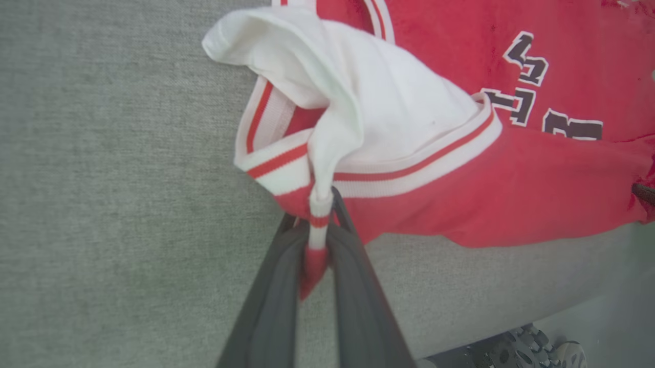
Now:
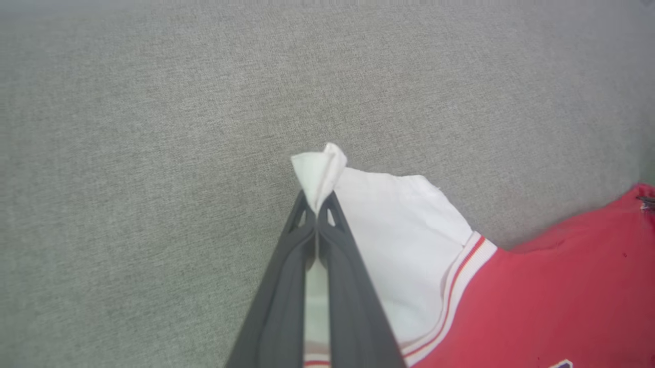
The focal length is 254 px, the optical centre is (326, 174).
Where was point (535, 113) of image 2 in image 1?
out of view
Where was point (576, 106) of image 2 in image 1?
out of view
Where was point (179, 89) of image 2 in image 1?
out of view
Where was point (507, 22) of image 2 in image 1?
out of view
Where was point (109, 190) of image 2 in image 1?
out of view
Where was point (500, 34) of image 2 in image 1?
out of view
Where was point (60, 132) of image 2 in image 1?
out of view
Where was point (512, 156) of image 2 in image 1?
out of view
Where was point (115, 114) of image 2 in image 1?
out of view
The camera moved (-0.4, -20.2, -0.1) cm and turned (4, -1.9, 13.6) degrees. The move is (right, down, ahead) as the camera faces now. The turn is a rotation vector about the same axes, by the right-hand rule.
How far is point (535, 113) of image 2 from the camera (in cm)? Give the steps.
Match in image 1: out of view, so can't triangulate
Estimated depth ≈ 23.7 cm
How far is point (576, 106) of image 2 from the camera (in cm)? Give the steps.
Match in image 1: out of view, so can't triangulate
Estimated depth ≈ 25.5 cm
